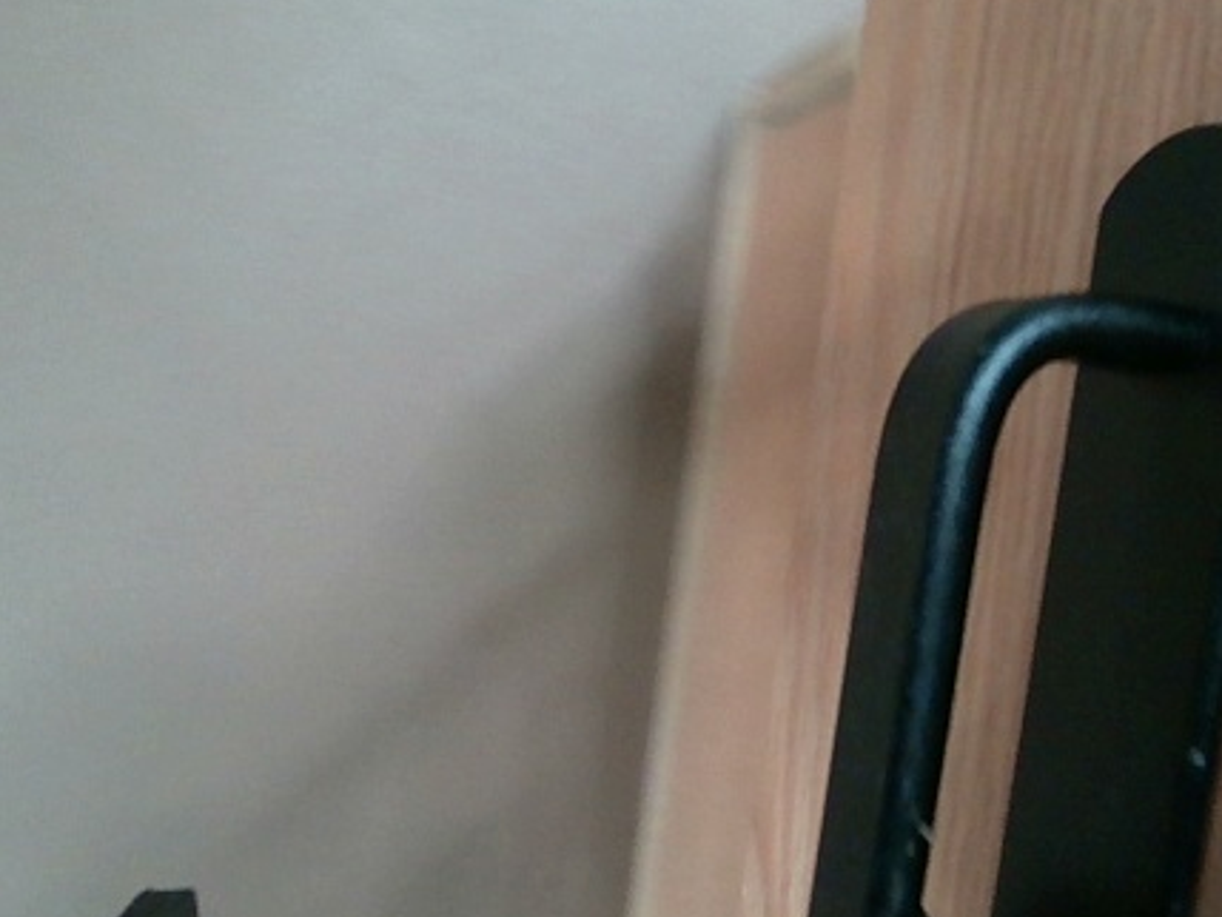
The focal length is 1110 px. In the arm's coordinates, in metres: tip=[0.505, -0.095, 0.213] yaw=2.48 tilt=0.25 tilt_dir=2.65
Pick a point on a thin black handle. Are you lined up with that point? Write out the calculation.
Thin black handle: pixel (930, 656)
Going straight down, the gripper lands at: (410, 598)
Offset right in the picture ≈ 0.032 m
Offset up in the picture ≈ 0.042 m, ignoring height (the point only appears below the landing spot because of the viewpoint)
Picture right, in the arm's axes = (cos(yaw), sin(yaw)) = (cos(2.48), sin(2.48)) = (-0.789, 0.614)
Picture up, in the arm's axes = (-sin(yaw), cos(yaw)) = (-0.614, -0.789)
Move = offset right × picture right + offset up × picture up = 0.032 × (-0.789, 0.614) + 0.042 × (-0.614, -0.789) = (-0.051, -0.013) m
Goal = tip + move = (0.505, -0.095) + (-0.051, -0.013) = (0.454, -0.108) m
Distance to move = √((-0.051)² + (-0.013)²) = 0.053 m
Lined up (within 0.02 m)? 0.053 ≥ 0.02, so no
